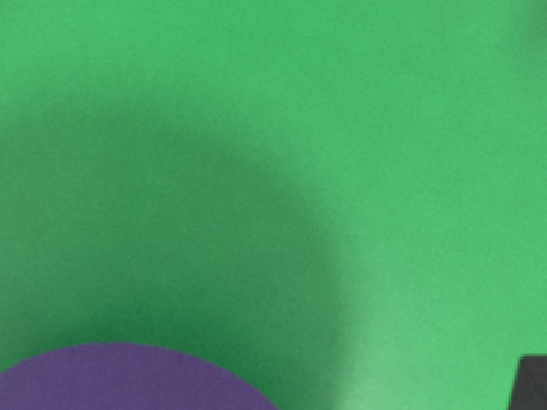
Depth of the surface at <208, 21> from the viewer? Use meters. Roughly 0.140 meters.
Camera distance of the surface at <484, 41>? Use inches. Around 5.6 inches.
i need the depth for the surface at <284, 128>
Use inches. It's 5.8 inches away.
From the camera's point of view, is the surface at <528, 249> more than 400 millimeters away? no
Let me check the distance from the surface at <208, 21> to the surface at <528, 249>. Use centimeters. I'd say 8.2 centimeters.
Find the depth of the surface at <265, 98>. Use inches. About 5.7 inches from the camera.
